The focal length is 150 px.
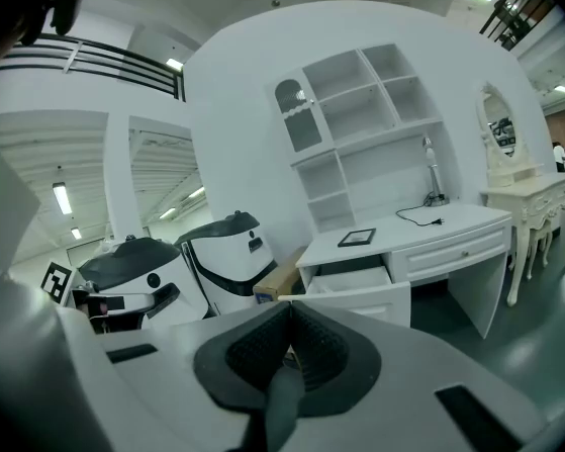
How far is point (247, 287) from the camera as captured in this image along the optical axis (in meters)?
0.854

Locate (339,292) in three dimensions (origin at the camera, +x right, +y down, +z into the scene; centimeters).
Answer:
(15.5, 18.5, 38.5)

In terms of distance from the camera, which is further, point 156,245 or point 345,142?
point 345,142

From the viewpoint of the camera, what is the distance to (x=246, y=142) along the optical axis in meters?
1.281

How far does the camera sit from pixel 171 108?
4.406ft

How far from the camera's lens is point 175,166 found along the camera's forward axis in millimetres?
2648

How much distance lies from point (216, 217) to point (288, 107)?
4.205 feet

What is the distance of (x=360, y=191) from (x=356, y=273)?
624mm

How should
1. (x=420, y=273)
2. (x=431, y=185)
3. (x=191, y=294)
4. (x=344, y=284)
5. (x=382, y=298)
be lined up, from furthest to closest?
(x=431, y=185) > (x=344, y=284) > (x=191, y=294) > (x=420, y=273) > (x=382, y=298)

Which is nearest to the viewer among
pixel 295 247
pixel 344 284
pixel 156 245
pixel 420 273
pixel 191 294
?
pixel 420 273

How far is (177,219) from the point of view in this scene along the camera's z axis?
5.141 m

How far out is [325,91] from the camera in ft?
2.918

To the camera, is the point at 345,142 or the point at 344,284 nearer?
the point at 344,284

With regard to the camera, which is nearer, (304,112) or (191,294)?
(191,294)

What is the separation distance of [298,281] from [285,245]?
1.845ft

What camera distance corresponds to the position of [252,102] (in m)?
1.170

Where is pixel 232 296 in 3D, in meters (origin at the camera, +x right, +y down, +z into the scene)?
(-0.290, 0.408, 0.822)

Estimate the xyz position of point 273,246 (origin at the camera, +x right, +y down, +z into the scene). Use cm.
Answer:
(-8.5, 18.6, 139.5)

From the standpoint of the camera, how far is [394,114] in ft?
2.010

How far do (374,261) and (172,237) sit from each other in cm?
666.2

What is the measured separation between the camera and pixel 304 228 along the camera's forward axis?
123.3 cm

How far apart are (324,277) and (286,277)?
0.624ft

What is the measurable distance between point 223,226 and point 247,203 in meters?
0.568
